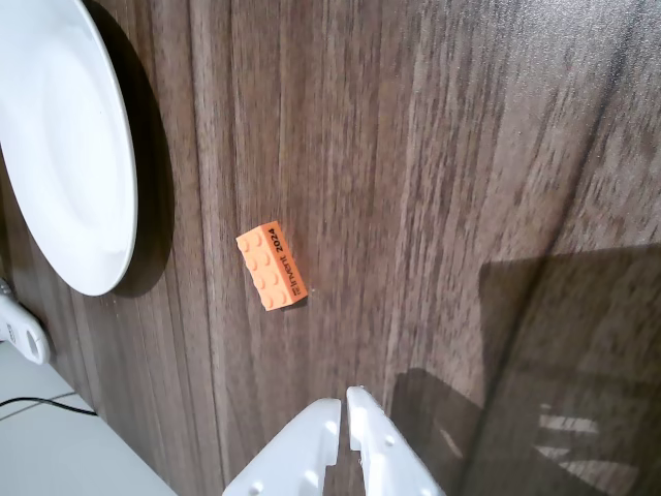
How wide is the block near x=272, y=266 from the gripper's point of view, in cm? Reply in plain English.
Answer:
The physical width of the block near x=272, y=266 comes out to 2.0 centimeters.
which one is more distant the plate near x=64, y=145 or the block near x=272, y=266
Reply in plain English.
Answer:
Comparing the block near x=272, y=266 and the plate near x=64, y=145, the more distant object is the plate.
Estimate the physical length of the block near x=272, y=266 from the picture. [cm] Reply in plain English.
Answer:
The physical length of the block near x=272, y=266 comes to roughly 3.6 centimeters.
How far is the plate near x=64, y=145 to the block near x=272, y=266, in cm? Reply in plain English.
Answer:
The real-world distance between the plate near x=64, y=145 and the block near x=272, y=266 is approximately 19.8 centimeters.
